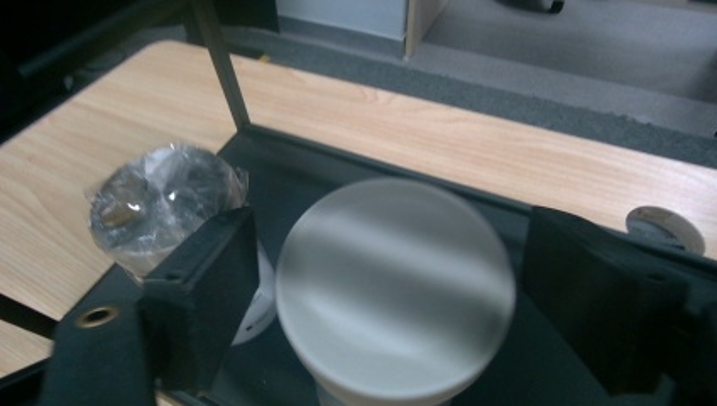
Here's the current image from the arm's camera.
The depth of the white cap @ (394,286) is 13.1 cm.
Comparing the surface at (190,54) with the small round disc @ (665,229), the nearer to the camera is the small round disc @ (665,229).
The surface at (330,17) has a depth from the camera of 173.0 cm.
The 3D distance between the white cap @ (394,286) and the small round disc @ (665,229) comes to 33.8 cm.
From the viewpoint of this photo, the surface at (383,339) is 12.0 cm away.
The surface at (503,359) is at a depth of 26.2 cm.
